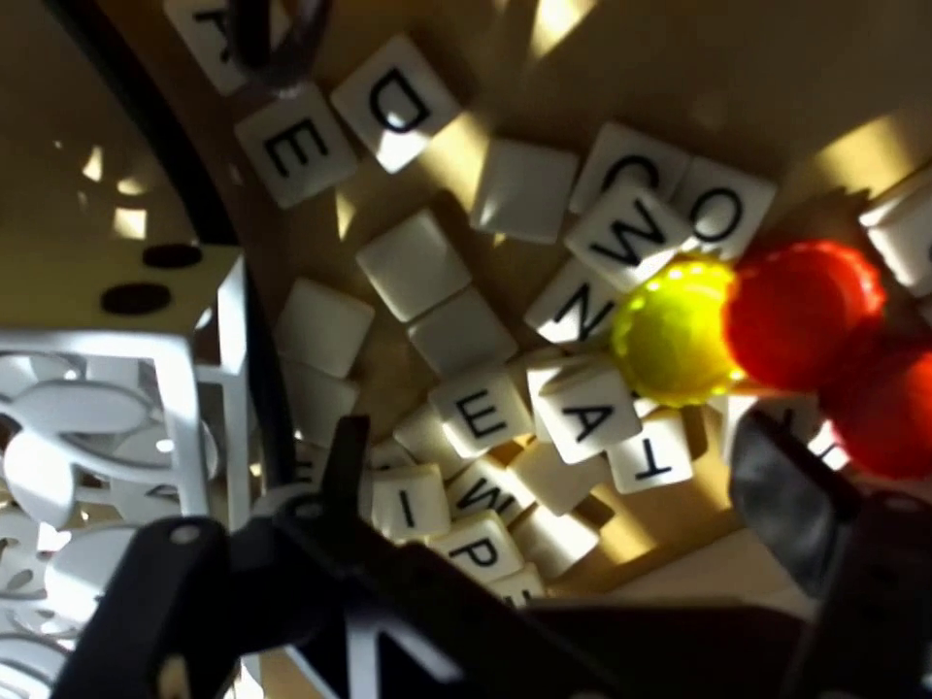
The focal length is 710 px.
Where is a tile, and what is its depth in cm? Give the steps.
Pixel: (393, 100)
Edges: (363, 63), (428, 142)
Span in the image = sqrt((428 - 363)**2 + (142 - 63)**2) = 102 px
True span ~ 1.9 cm
Distance from the camera = focal length * true span / span in the image = 710 * 1.9 / 102 = 13.2 cm
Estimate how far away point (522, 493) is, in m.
0.175
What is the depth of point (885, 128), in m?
0.139
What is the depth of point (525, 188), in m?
0.145
